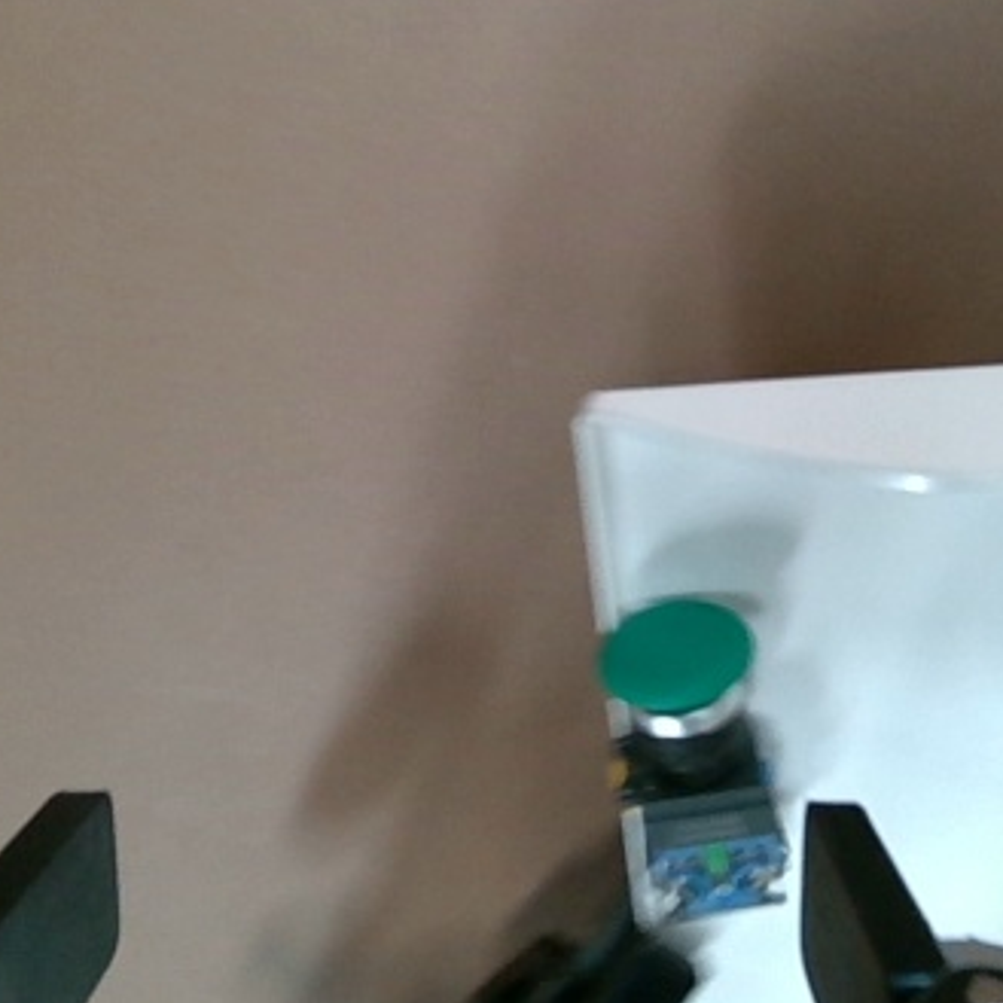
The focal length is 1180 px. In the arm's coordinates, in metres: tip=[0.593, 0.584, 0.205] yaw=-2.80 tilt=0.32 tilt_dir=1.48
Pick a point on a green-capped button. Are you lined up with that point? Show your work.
Green-capped button: at (678, 653)
Spot straight below the gripper: (597, 329)
Gap right in the image ≈ 0.027 m
Gap up in the image ≈ -0.051 m
Image right, in the arm's axes = (cos(yaw), sin(yaw)) = (cos(-2.80), sin(-2.80)) = (-0.942, -0.335)
Image up, in the arm's axes = (-sin(yaw), cos(yaw)) = (0.335, -0.942)
Move = gap right × image right + gap up × image up = 0.027 × (-0.942, -0.335) + (-0.051) × (0.335, -0.942) = (-0.043, 0.039) m
New position = tip + move = (0.593, 0.584) + (-0.043, 0.039) = (0.550, 0.623) m
Length of the move = √((-0.043)² + 0.039²) = 0.058 m
Lined up (within 0.02 m)? 0.058 ≥ 0.02, so no
